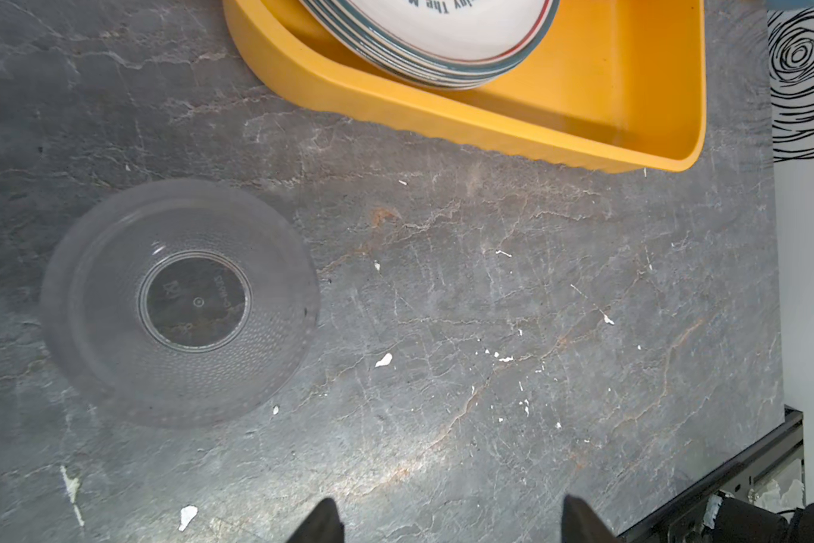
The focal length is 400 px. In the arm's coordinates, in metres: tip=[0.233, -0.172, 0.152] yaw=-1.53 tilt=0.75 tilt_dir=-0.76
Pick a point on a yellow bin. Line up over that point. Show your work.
Yellow bin: pixel (602, 103)
Going straight down, the gripper lands at: (296, 395)
Offset right in the picture ≈ 0.261 m
Offset up in the picture ≈ 0.212 m
Picture right, in the arm's axes = (cos(yaw), sin(yaw)) = (cos(-1.53), sin(-1.53)) = (0.041, -0.999)
Picture up, in the arm's axes = (-sin(yaw), cos(yaw)) = (0.999, 0.041)
Move = offset right × picture right + offset up × picture up = 0.261 × (0.041, -0.999) + 0.212 × (0.999, 0.041) = (0.222, -0.252) m
Goal = tip + move = (0.233, -0.172) + (0.222, -0.252) = (0.455, -0.424) m
Distance to move = √(0.222² + (-0.252)²) = 0.336 m
Already lined up (within 0.02 m)? 0.336 ≥ 0.02, so no
